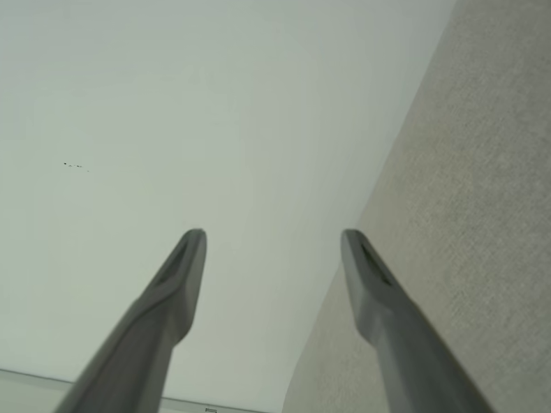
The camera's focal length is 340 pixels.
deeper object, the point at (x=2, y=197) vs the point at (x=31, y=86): the point at (x=2, y=197)
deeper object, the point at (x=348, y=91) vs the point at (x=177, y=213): the point at (x=177, y=213)
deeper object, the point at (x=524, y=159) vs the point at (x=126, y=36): the point at (x=126, y=36)
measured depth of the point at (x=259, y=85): 560 mm
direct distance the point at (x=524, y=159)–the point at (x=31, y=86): 699 mm
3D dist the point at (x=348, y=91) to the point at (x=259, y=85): 144 mm
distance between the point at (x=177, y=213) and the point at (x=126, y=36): 326 mm
